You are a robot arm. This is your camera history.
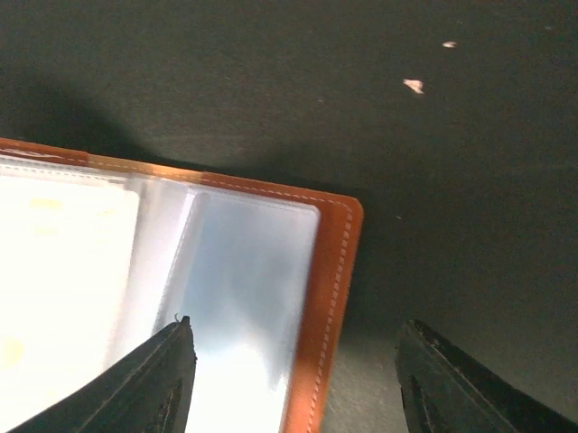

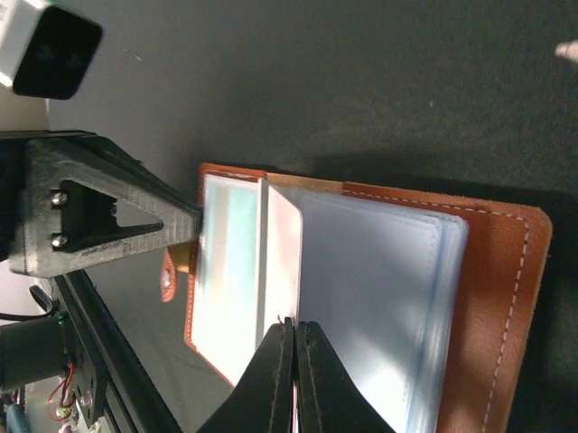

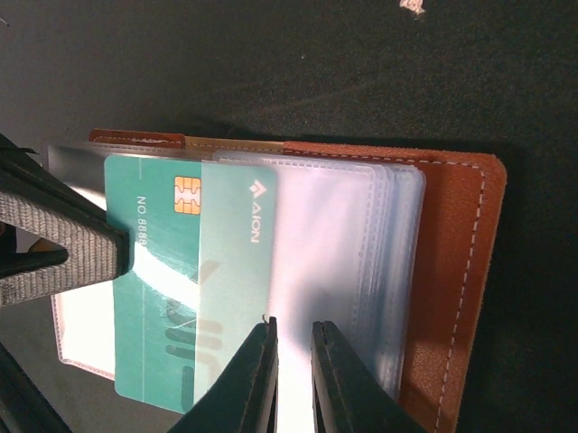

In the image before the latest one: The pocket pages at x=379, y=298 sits 104 millimetres from the camera.
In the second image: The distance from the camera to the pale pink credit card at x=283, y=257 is 125 millimetres.
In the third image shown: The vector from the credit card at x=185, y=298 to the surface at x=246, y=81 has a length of 74 millimetres.
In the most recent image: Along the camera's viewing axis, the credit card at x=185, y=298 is 110 millimetres out.
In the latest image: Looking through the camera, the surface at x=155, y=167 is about 106 millimetres away.
